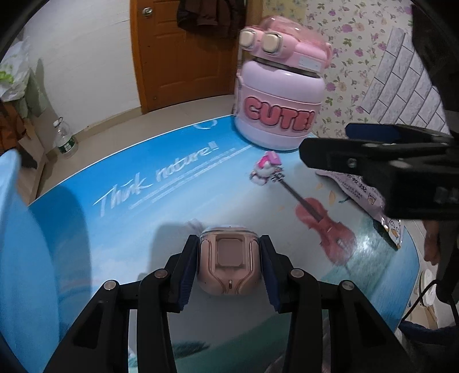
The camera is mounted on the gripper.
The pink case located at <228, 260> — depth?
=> around 9.6 cm
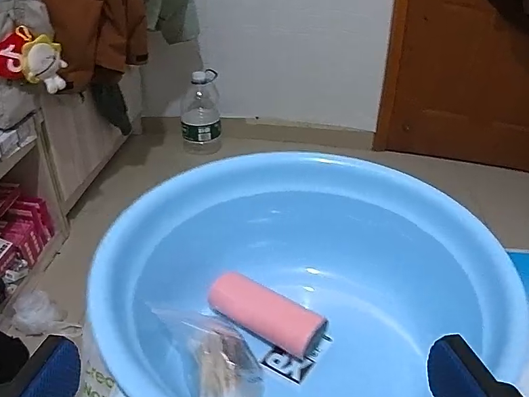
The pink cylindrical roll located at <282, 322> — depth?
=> around 27.7 cm
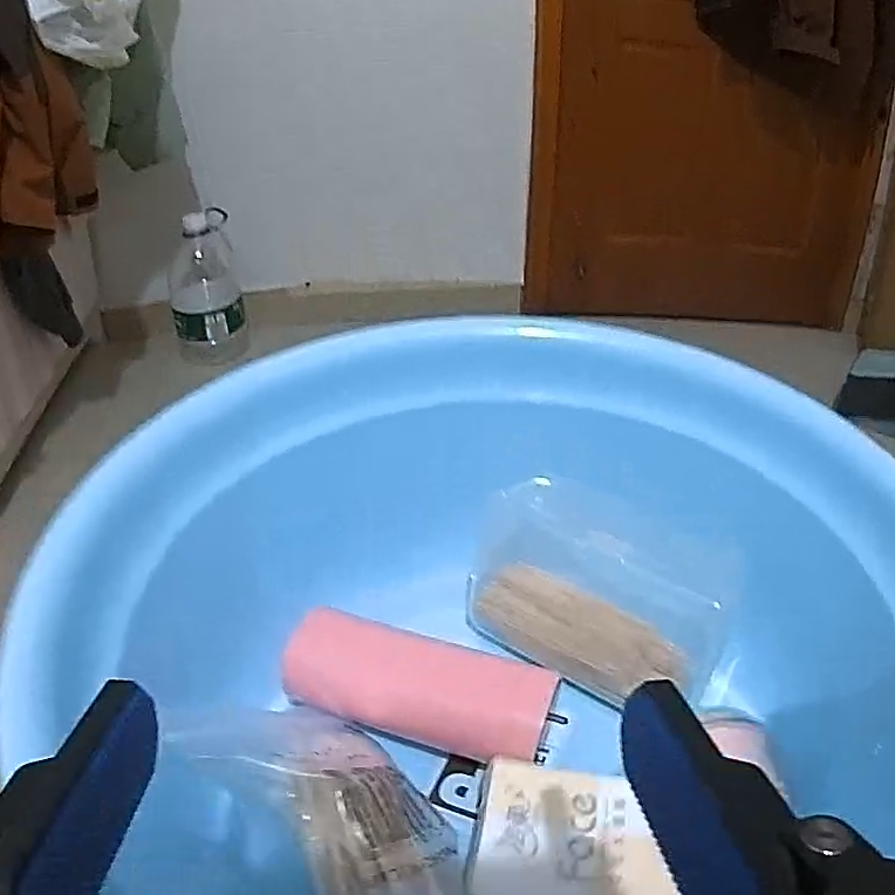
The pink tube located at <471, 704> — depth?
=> around 20.8 cm
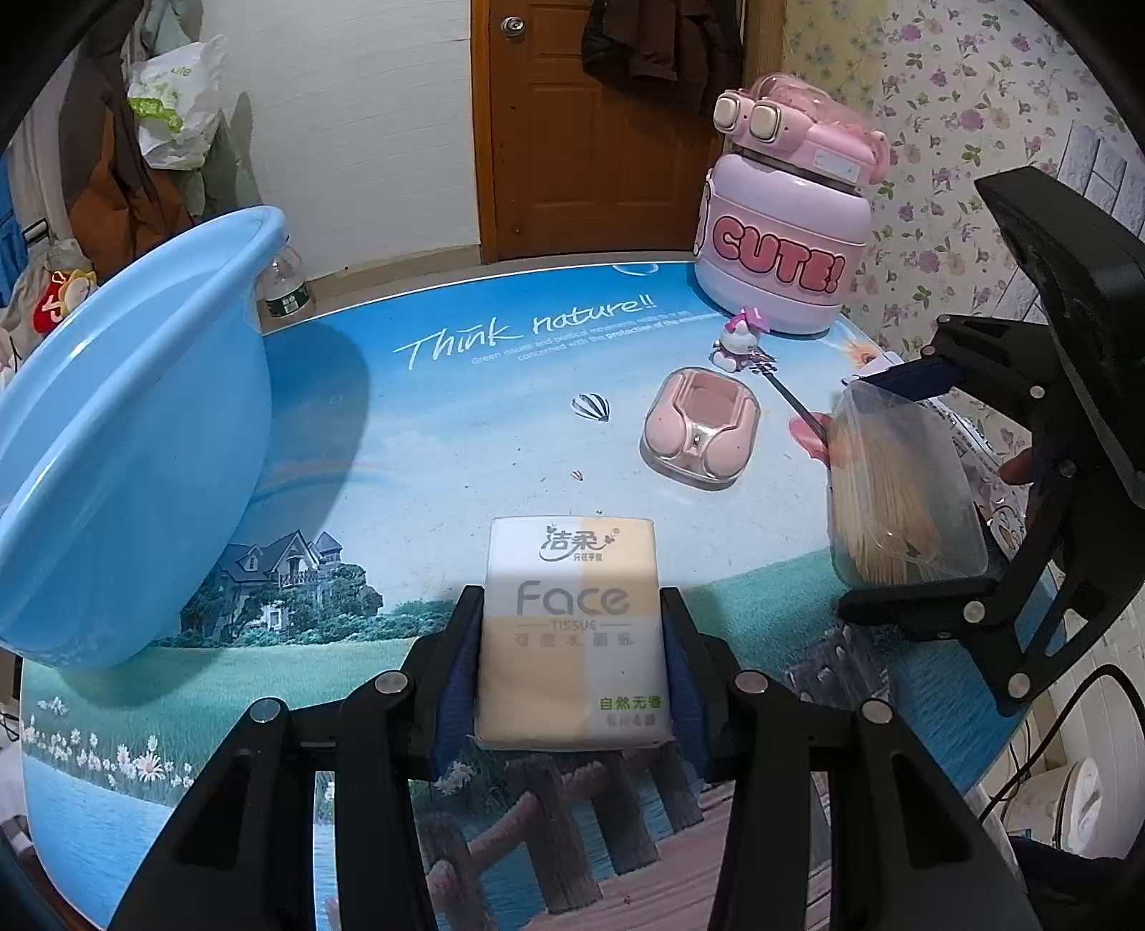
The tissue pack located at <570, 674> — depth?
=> around 9.6 cm
